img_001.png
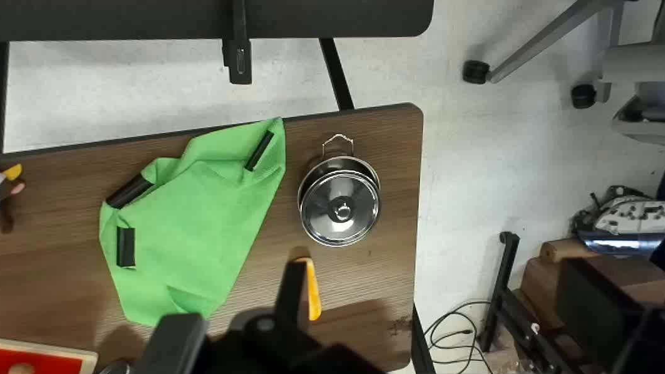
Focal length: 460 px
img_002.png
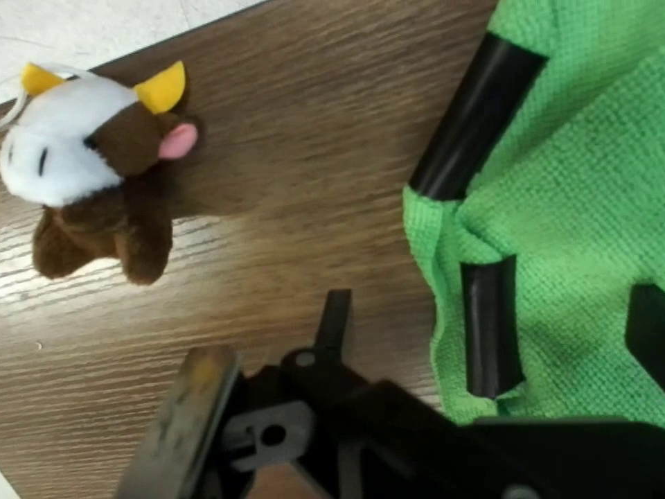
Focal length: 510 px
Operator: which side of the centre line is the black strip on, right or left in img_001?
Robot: left
